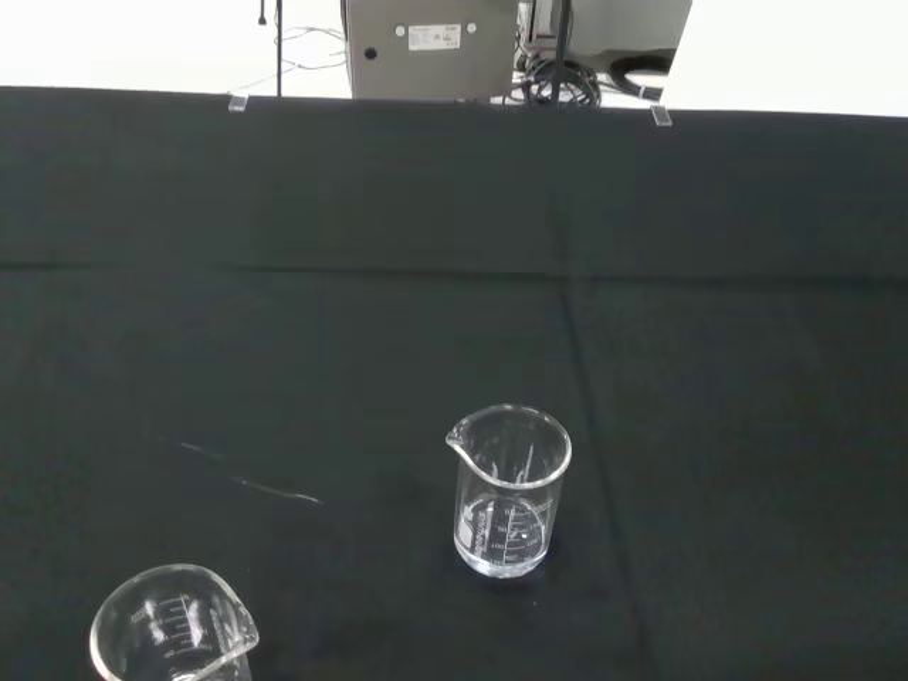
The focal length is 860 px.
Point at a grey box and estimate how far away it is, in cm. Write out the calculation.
Pixel: (426, 43)
Edges: (348, 50), (514, 50)
Apparent size = 514 - 348 = 166 px
Physical size: about 41.0 cm
Depth = focal length * physical size / apparent size = 860 * 41.0 / 166 = 212.4 cm
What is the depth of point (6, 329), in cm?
69.5
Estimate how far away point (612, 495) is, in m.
0.609
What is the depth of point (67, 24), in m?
2.605
